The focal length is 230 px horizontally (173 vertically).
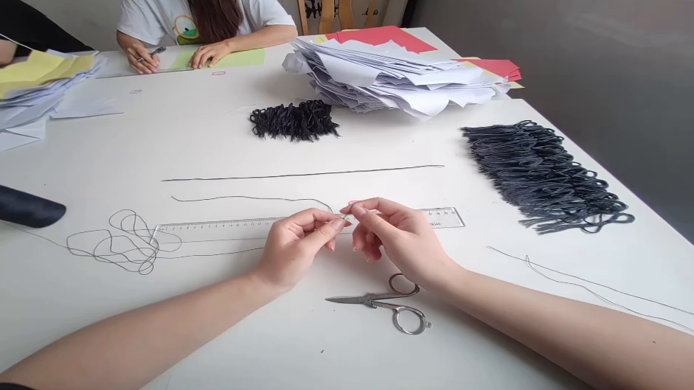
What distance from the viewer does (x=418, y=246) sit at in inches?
9.03

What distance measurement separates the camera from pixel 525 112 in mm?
498

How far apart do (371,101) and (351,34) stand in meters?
0.60

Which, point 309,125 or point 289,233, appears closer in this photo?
point 289,233

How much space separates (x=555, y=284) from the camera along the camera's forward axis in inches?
12.16

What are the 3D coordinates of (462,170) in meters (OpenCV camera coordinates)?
(0.175, -0.053, 0.400)

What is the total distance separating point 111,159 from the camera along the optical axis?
35.8cm

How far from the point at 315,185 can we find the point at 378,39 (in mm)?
735

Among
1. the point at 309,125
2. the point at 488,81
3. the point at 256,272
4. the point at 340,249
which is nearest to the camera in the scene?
the point at 256,272

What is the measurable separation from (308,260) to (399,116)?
399 mm

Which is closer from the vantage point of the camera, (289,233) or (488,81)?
(289,233)

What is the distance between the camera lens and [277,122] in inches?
16.59

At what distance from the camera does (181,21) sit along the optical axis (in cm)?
63.5

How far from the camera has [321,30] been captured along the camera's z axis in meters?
1.18

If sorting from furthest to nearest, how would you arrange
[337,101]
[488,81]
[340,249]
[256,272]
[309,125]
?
[488,81] → [337,101] → [309,125] → [340,249] → [256,272]

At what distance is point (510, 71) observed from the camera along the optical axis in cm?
62.2

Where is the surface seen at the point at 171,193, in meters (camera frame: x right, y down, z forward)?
(-0.283, -0.002, 0.333)

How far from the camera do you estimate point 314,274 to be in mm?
280

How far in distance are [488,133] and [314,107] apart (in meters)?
0.31

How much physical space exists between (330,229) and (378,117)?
33.6 centimetres

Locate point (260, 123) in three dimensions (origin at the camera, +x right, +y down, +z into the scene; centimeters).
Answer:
(-17.2, -18.7, 42.7)

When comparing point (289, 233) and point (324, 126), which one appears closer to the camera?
point (289, 233)

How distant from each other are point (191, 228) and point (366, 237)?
0.785 ft
